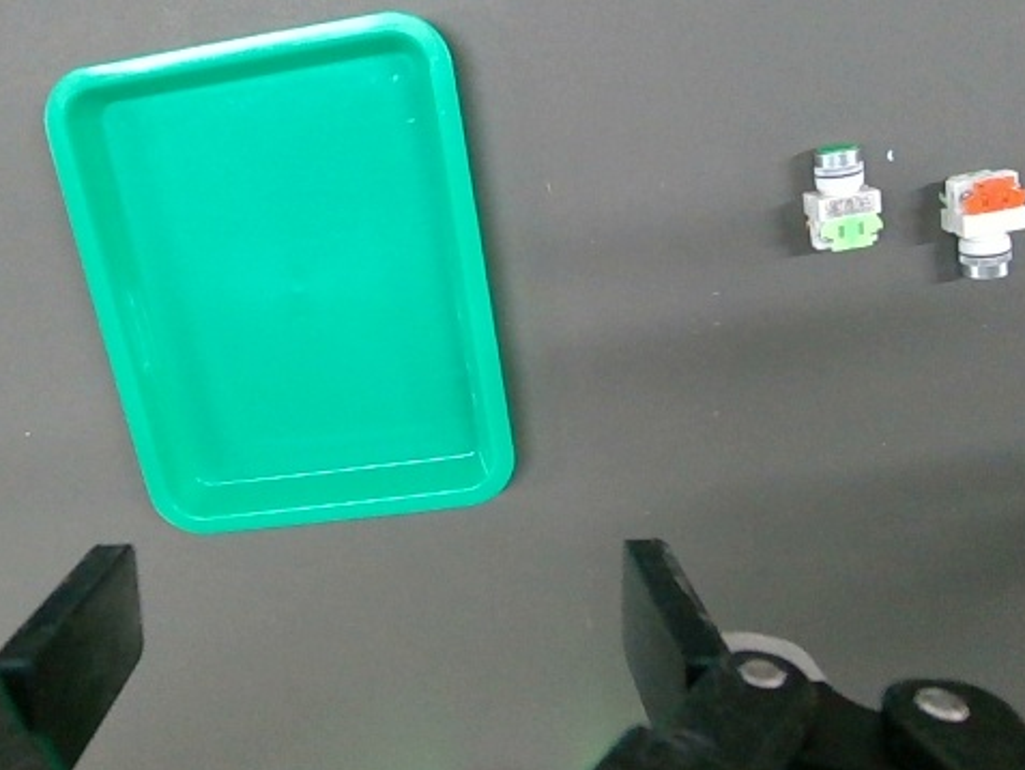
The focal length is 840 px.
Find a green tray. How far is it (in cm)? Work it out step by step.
Location: (269, 188)
Edge pixels: (240, 41), (319, 519)
Apparent span = sqrt((319 - 240)^2 + (519 - 41)^2) = 484 px
True span ≈ 32.8 cm
Distance from the camera = focal length * true span / apparent span = 840 * 32.8 / 484 = 56.9 cm
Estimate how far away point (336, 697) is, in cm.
66.3
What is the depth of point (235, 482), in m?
0.61
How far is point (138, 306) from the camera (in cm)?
57.4
